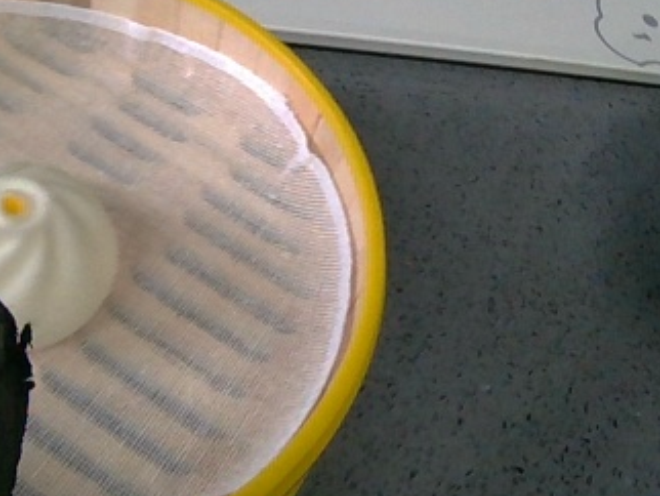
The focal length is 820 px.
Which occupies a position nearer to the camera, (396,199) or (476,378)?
(476,378)

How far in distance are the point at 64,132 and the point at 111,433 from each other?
11.3 cm

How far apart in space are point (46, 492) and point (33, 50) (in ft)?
0.530

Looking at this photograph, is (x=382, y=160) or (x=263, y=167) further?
(x=382, y=160)

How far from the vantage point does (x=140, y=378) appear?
0.231m

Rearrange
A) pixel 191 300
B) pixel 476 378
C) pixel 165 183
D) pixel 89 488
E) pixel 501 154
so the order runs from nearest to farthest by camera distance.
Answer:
pixel 89 488 < pixel 191 300 < pixel 165 183 < pixel 476 378 < pixel 501 154

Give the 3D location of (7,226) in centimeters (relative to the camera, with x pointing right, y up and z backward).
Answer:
(-8.4, 0.6, -21.0)

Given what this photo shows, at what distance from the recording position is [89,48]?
0.964 feet

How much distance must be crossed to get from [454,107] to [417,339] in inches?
5.26

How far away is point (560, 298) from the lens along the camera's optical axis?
13.23 inches

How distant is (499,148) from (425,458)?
6.32 inches

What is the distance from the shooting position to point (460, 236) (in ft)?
1.119

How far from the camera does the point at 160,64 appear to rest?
29.6 centimetres

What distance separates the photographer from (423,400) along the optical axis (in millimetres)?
290

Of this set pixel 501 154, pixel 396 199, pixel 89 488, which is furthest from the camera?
pixel 501 154

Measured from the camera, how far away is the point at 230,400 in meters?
0.231

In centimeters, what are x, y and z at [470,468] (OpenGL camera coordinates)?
(4.6, -7.2, -27.9)

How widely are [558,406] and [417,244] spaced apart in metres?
0.080

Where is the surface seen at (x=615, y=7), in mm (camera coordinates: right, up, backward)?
(168, 142, -481)

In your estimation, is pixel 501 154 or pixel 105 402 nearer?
pixel 105 402

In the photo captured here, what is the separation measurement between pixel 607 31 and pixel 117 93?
29.7 cm

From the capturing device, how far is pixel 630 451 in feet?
0.988

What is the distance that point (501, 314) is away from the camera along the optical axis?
32.3cm
